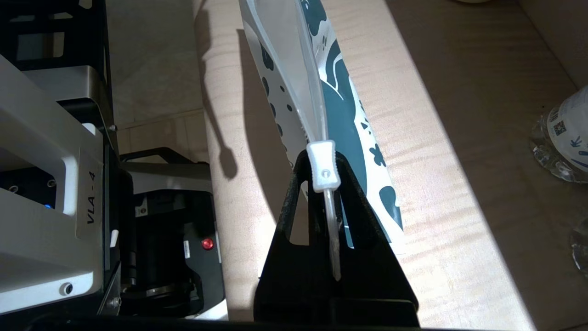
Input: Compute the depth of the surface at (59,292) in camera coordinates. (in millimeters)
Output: approx. 282 mm
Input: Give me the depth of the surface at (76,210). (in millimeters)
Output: approx. 284 mm
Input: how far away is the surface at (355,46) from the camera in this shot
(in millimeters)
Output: approx. 296 mm
